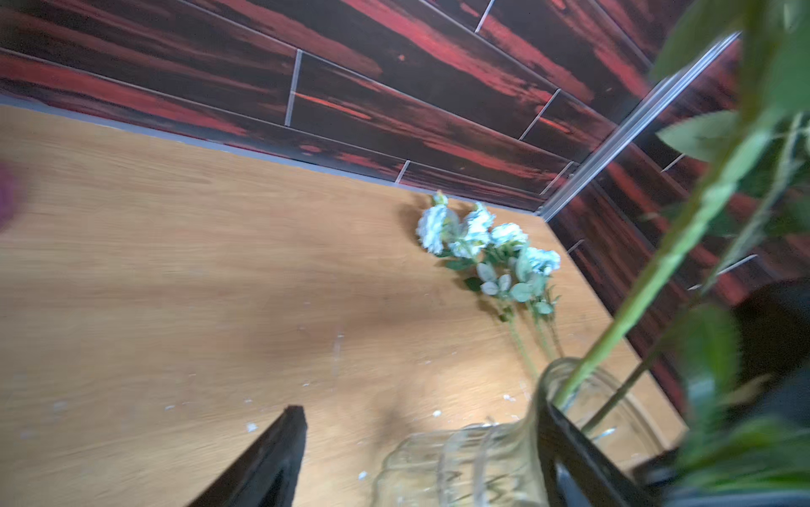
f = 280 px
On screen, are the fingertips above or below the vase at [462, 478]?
Above.
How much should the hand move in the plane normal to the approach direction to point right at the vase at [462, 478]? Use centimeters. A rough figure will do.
3 centimeters right, then 10 centimeters down.
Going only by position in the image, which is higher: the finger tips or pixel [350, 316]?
Pixel [350, 316].
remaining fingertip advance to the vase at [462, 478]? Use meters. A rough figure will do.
~0.03 meters.
